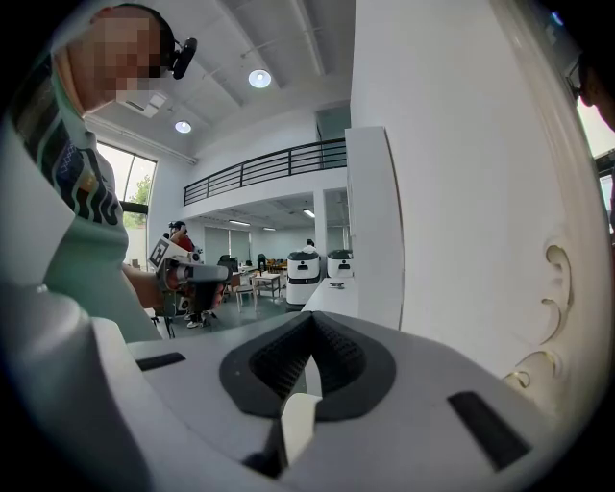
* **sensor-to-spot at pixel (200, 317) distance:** 1.8 m
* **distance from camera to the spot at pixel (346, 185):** 2.9 m
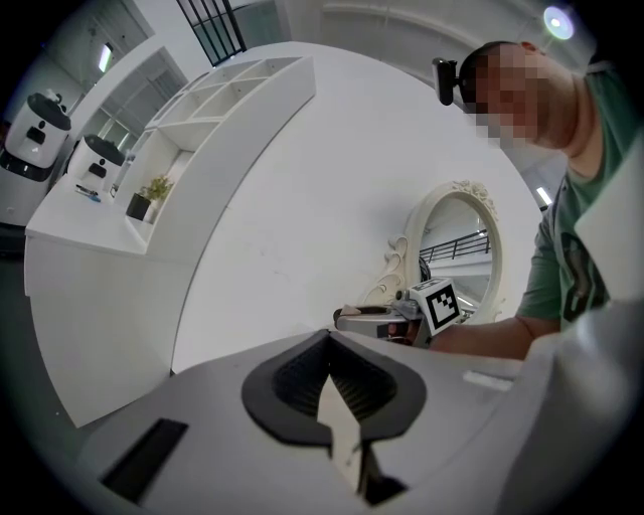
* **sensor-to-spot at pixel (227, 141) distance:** 0.4 m
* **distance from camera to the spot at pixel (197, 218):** 0.5 m
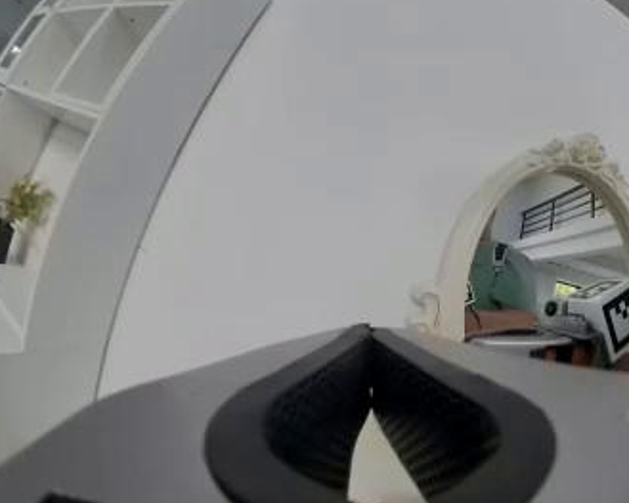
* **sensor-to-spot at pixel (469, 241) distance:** 0.5 m
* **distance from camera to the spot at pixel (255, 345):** 0.6 m
